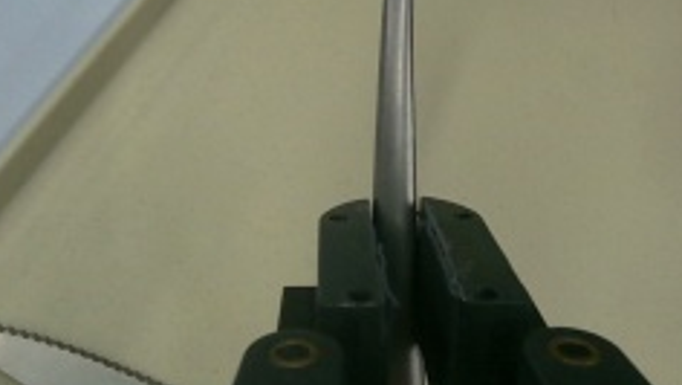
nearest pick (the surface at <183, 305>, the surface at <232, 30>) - The surface at <183, 305>
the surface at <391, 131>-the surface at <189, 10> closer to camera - The surface at <391, 131>
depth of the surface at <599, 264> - 22 centimeters
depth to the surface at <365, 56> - 22 centimeters
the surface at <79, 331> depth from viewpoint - 17 centimeters
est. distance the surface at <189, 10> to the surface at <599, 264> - 16 centimeters
